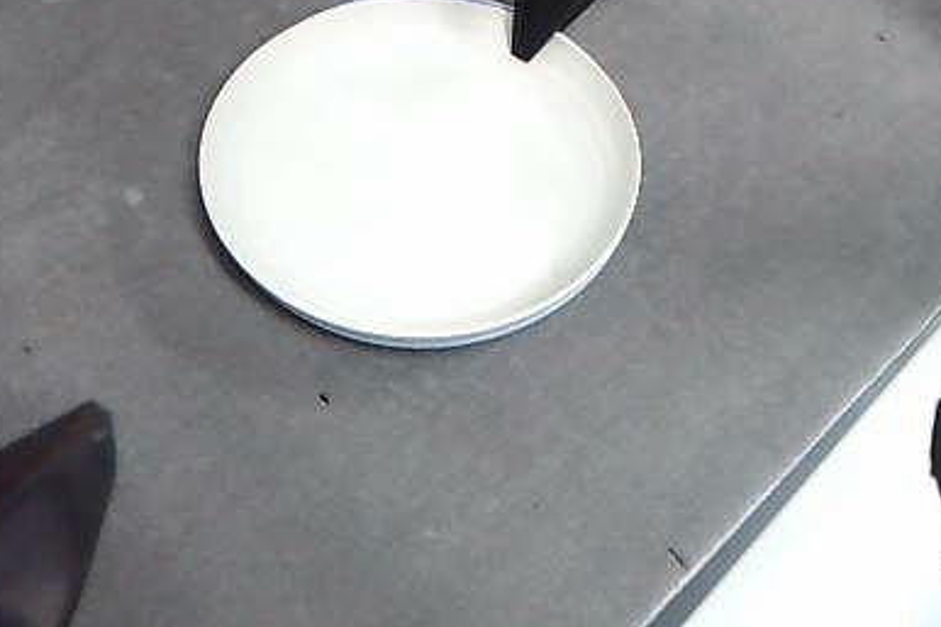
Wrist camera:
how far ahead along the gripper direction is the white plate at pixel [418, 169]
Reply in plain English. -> The forward offset of the white plate at pixel [418, 169] from the gripper's fingertips along the gripper's pointing direction is 40.0 centimetres.
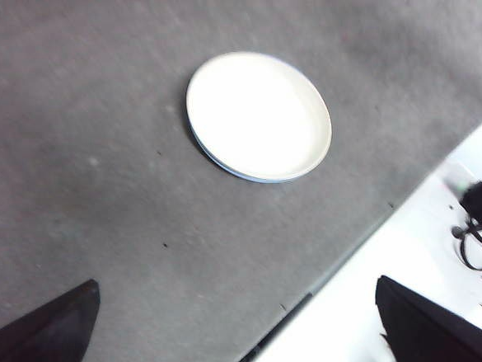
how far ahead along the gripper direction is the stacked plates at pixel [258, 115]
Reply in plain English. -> The forward offset of the stacked plates at pixel [258, 115] from the gripper's fingertips along the gripper's pointing direction is 43.0 centimetres.
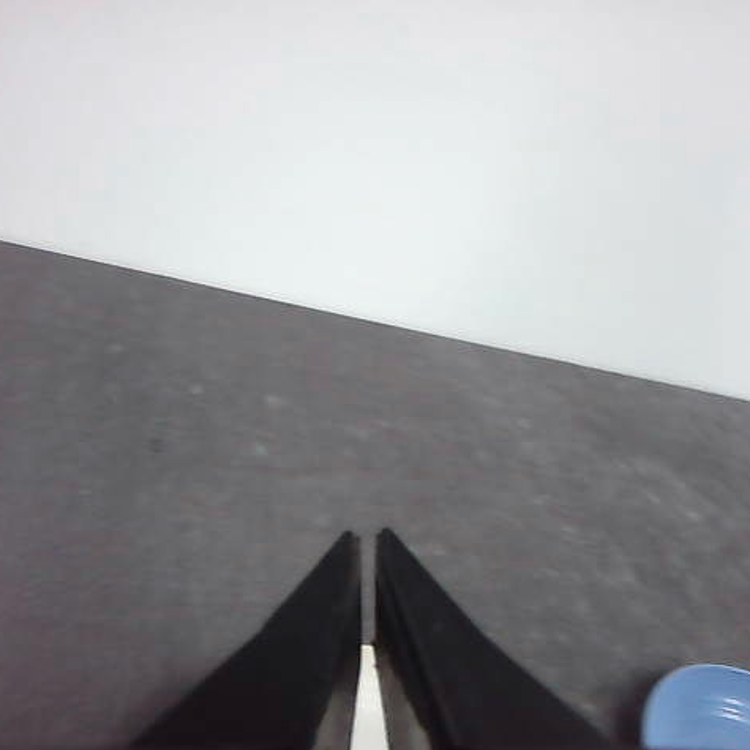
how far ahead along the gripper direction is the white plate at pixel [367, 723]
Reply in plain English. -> The forward offset of the white plate at pixel [367, 723] from the gripper's fingertips along the gripper's pointing direction is 18.7 centimetres.
